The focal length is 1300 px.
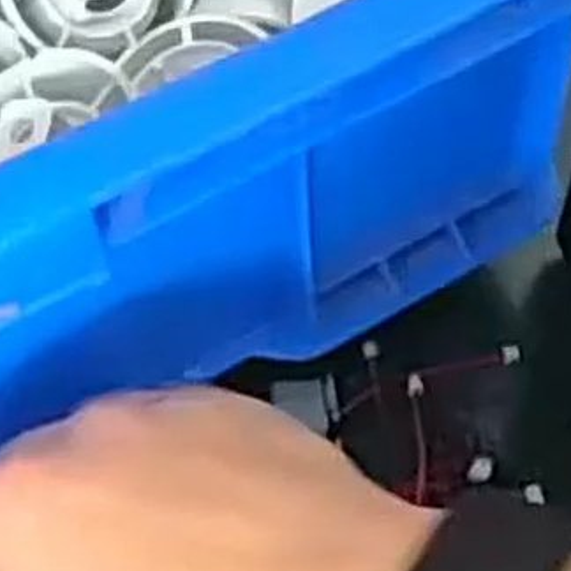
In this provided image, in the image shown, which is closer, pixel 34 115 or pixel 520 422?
pixel 34 115

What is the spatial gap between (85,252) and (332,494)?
7.1 cm

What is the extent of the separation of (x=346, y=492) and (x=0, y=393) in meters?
0.112

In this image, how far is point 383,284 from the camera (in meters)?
0.370

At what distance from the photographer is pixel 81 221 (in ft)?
0.870

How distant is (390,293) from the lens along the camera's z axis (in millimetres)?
371

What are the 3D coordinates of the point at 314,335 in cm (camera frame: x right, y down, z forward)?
(0.8, 1.4, 36.2)

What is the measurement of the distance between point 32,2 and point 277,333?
0.383ft

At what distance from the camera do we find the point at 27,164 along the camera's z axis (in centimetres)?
26.2

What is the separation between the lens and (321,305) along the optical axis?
36.3 cm

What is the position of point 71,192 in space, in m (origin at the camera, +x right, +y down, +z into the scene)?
(-0.044, -0.019, 0.264)

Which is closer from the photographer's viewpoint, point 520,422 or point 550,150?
point 550,150

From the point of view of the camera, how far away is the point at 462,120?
0.357 metres

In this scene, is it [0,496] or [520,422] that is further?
[520,422]

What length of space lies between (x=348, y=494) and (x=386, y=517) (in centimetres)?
1.1

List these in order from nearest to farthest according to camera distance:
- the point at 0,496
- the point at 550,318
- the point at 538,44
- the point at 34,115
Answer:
1. the point at 0,496
2. the point at 34,115
3. the point at 538,44
4. the point at 550,318

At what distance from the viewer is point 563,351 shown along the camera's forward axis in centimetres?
43.0

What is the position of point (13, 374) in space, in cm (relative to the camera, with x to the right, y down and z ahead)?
(-6.8, 2.2, 32.7)

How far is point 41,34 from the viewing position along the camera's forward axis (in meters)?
0.362

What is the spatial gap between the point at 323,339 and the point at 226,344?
2.7 cm

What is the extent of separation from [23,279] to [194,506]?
59mm

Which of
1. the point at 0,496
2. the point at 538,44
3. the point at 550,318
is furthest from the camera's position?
the point at 550,318

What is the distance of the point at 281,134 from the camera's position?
0.950 feet
